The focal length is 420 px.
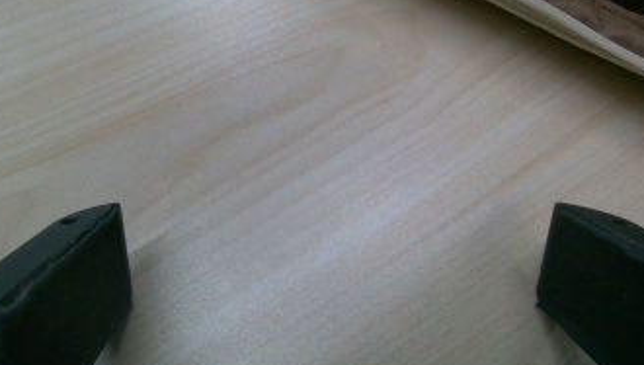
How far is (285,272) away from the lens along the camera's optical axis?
0.10 m

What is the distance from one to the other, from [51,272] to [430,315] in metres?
0.08

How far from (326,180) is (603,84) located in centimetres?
9.3

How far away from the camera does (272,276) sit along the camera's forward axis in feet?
0.32

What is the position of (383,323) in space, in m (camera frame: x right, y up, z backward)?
(0.014, -0.032, -0.096)

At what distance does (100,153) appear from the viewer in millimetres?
110

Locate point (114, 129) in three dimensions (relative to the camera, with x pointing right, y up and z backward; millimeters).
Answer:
(-58, 15, -114)

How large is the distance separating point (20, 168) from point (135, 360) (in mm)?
61

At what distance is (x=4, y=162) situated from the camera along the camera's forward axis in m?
0.11

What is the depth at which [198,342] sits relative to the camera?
90mm

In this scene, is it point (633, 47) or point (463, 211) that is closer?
point (463, 211)

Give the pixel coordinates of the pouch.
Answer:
[582, 16]

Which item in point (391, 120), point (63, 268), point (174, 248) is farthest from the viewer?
point (391, 120)

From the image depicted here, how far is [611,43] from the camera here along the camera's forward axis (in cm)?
12.9

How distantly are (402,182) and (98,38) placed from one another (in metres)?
0.10

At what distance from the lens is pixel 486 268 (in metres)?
0.10

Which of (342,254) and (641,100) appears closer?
(342,254)

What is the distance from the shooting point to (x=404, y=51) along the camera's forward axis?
0.14m
